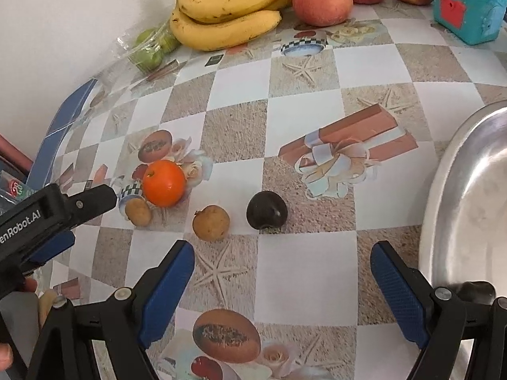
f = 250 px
will need to grip the dark plum, how wide is it
[cm] Answer in a sentence.
The real width of the dark plum is roughly 2.7 cm.
how far the metal tray at (482, 182) from the dark plum at (266, 210)
[cm] Answer in a sentence.
distance from the metal tray to the dark plum is roughly 15.4 cm
i need the depth for the dark plum
[cm] Answer in a sentence.
The dark plum appears at a camera distance of 15.4 cm.
